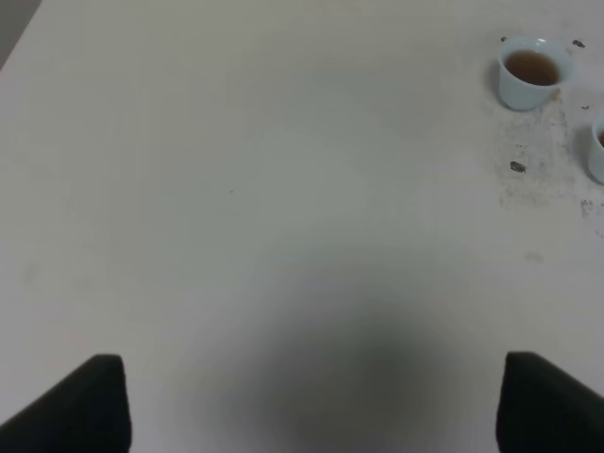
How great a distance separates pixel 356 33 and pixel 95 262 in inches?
11.81

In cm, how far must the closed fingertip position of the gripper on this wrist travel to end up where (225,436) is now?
22.5

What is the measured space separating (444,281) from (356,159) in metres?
0.116

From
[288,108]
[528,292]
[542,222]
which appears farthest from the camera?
[288,108]

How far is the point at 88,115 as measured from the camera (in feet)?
1.463

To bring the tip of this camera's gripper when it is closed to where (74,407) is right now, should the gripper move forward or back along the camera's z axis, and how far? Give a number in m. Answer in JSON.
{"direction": "back", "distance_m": 0.028}

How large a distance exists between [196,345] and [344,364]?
0.092 m

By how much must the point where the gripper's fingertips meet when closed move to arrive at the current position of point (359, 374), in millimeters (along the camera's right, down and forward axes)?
(28, 57, 224)

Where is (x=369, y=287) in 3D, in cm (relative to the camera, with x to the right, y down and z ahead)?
(4.1, 3.8, 37.9)

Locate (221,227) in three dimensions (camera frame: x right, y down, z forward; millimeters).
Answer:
(-60, -2, 398)

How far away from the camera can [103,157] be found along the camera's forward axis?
0.425m

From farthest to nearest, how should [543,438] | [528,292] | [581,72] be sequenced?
[581,72], [528,292], [543,438]

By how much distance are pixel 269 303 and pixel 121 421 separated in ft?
0.831

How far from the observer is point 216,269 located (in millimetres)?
381

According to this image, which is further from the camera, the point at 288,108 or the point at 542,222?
the point at 288,108

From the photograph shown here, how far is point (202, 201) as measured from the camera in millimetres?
409

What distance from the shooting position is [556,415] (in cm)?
9.9

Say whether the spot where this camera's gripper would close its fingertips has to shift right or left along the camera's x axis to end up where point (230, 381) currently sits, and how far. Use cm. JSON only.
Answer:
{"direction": "left", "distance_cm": 4.9}

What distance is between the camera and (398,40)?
51.1cm

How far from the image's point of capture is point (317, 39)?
50.6 cm

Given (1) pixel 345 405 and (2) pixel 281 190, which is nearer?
(1) pixel 345 405

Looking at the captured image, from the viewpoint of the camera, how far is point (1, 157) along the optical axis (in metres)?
0.421

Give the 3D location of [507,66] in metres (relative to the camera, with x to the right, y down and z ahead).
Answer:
(0.157, -0.128, 0.453)

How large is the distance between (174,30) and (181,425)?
337mm

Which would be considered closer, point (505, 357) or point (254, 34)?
point (505, 357)

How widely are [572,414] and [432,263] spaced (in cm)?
29.9

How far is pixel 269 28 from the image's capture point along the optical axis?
1.673ft
